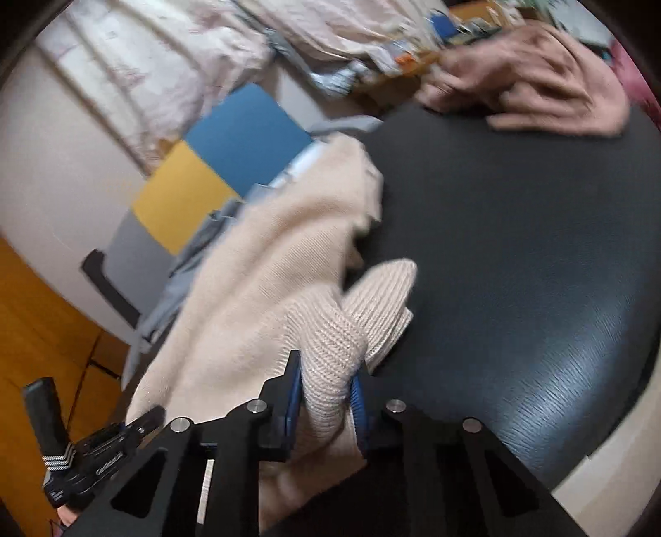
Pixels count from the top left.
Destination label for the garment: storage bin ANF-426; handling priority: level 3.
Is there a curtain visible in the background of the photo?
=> Yes, a patterned curtain is visible in the background.
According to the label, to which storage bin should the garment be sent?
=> The garment should be sent to storage bin ANF-426.
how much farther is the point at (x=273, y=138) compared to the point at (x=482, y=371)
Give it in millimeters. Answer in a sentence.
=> Taking the point at (x=482, y=371) as the reference, the point at (x=273, y=138) is farther away by 713 millimetres.
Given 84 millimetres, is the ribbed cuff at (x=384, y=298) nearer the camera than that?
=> no
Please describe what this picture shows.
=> A black gripper is holding the ribbed part of a beige knitted garment on a dark surface, with another crumpled fabric item, a colour-blocked panel and patterned curtains in the background.
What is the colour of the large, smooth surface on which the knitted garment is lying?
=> Black
